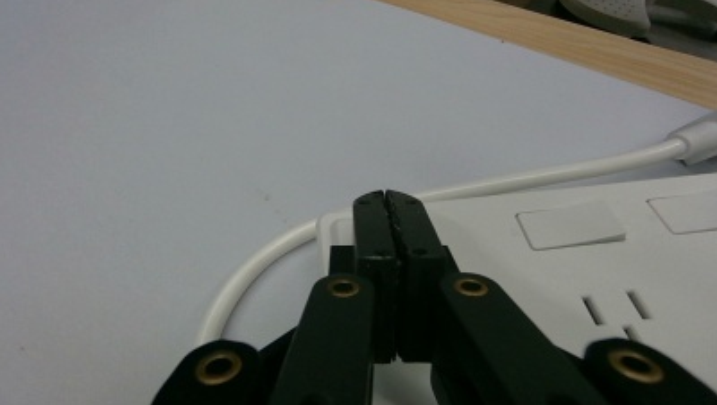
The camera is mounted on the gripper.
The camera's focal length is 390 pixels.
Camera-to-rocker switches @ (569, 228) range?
about 0.117 m
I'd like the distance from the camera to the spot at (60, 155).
about 0.174 m
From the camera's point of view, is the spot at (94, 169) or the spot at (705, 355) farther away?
the spot at (94, 169)
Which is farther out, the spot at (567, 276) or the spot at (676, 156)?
the spot at (676, 156)
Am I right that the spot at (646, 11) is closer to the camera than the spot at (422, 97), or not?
nope
